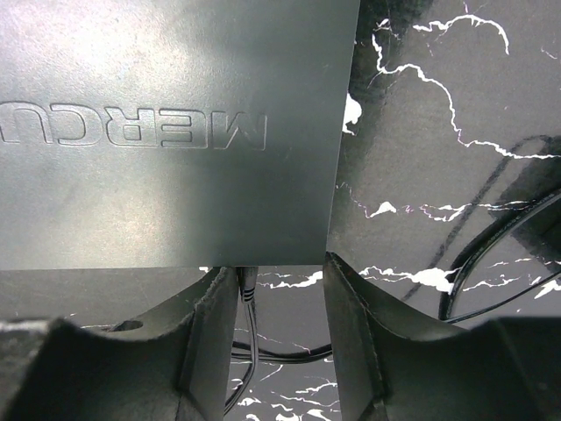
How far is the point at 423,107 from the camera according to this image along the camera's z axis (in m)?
0.134

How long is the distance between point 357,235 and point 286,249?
1.75 inches

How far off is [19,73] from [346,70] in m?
0.090

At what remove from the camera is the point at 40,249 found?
0.376ft

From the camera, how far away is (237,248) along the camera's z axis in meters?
0.124

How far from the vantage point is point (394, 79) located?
12.8 centimetres

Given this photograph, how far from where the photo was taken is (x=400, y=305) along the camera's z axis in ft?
0.290

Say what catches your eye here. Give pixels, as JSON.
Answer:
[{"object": "thin black cord", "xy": [250, 303]}]

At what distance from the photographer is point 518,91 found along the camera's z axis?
136 millimetres

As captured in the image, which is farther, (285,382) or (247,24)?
(285,382)

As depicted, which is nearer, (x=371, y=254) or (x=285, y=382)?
(x=371, y=254)

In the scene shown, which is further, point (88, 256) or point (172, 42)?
point (88, 256)

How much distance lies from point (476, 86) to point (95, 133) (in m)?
0.137

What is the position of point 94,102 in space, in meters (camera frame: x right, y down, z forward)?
(-0.054, -0.032, 0.096)

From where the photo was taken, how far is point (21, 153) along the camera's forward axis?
100 mm

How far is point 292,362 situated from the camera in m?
0.186

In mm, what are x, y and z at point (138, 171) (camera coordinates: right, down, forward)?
(-45, -13, 106)

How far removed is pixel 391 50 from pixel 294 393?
182 millimetres
